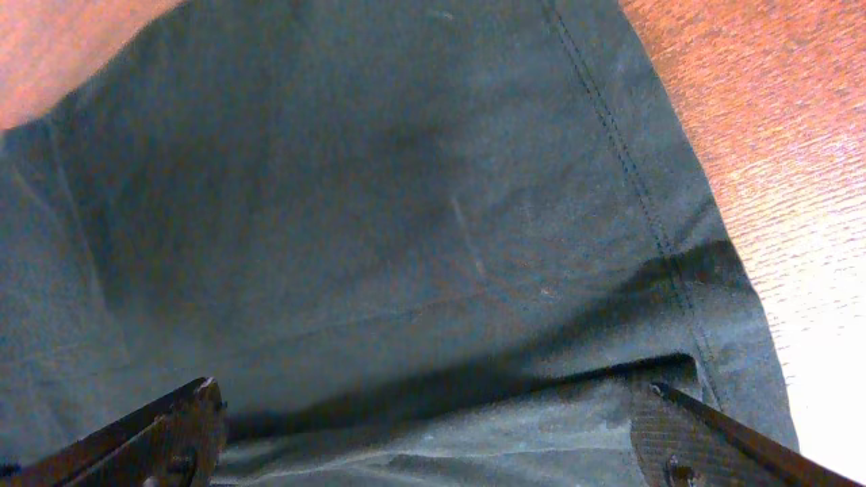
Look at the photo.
<question>I need to line up with the cloth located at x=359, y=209. How far sideways?
[A] left 0.036 metres [B] right 0.036 metres</question>
<answer>[A] left 0.036 metres</answer>
<question>would 0.07 metres of forward travel leave the gripper short of the cloth
[A] No [B] Yes</question>
<answer>[B] Yes</answer>
